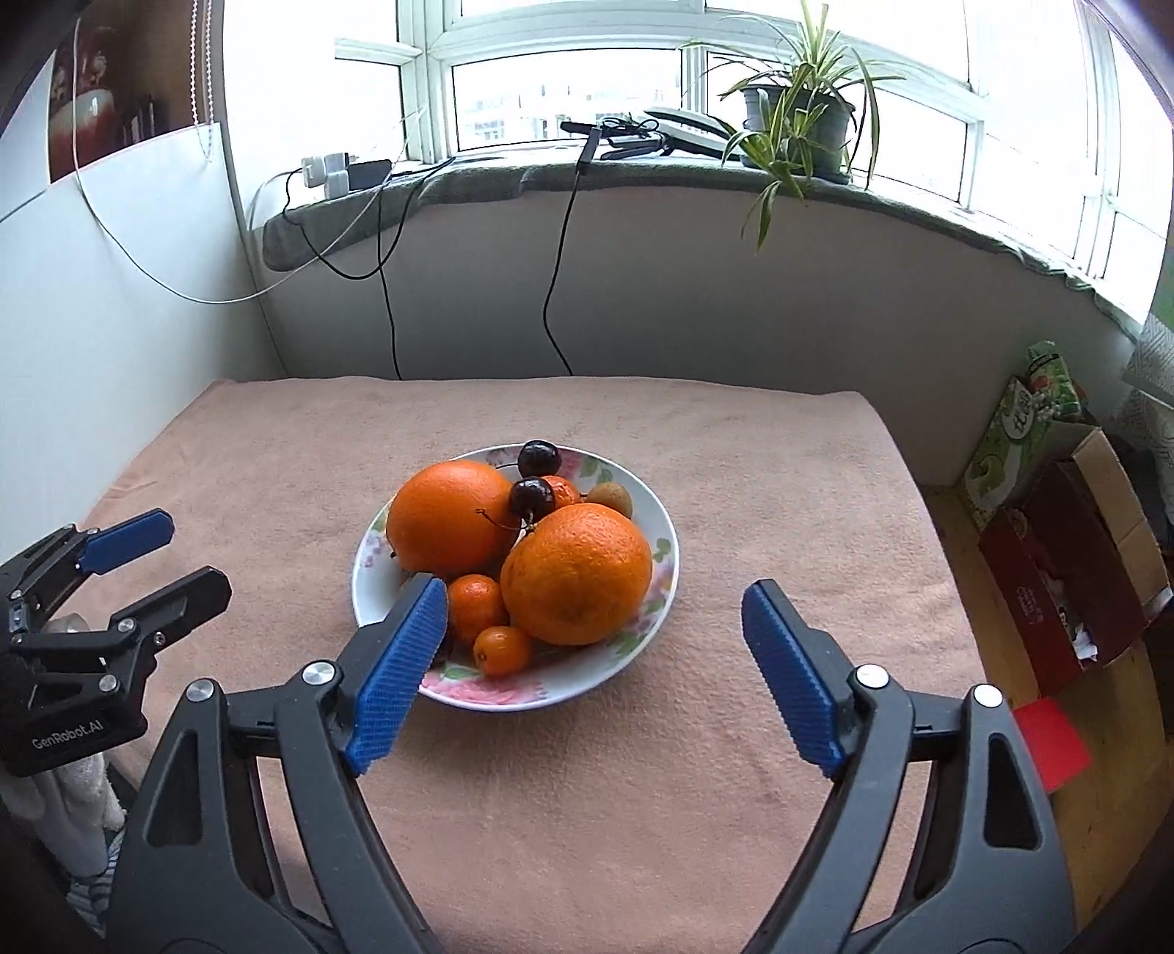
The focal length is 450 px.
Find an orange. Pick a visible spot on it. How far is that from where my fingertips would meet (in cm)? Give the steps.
Where the fingertips would meet: pixel (595, 588), depth ≈ 12.9 cm
Orange: pixel (577, 577), depth ≈ 18.1 cm
Ahead = object depth - fingertip depth = 18.1 - 12.9 = 5.2 cm
Right of the fingertips ≈ -0.7 cm
Down from the fingertips ≈ 1.0 cm
Total distance = √(ahead² + right² + down²) = √(5.2² + (-0.7)² + 1.0²) = 5.3 cm
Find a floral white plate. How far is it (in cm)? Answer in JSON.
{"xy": [560, 674], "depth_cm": 18.9}
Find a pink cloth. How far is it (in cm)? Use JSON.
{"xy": [646, 813], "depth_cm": 15.4}
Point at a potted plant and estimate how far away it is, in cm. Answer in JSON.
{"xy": [800, 114], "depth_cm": 28.1}
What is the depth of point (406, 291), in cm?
51.9
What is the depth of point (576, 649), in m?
0.204
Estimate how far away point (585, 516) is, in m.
0.201
